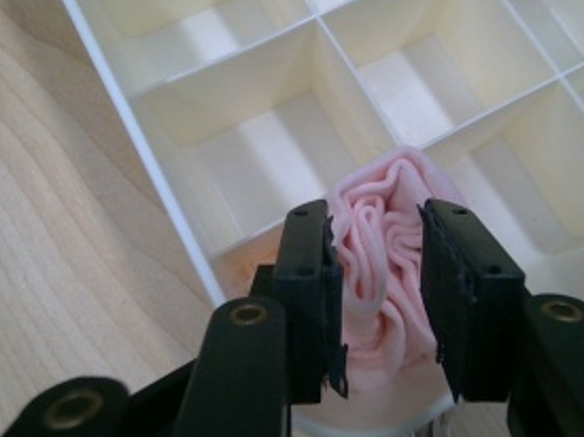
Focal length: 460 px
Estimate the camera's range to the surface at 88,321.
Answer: ~0.179 m
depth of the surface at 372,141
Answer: ~0.160 m
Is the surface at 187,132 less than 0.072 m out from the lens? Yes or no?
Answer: No
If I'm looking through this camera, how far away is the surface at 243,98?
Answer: ~0.176 m
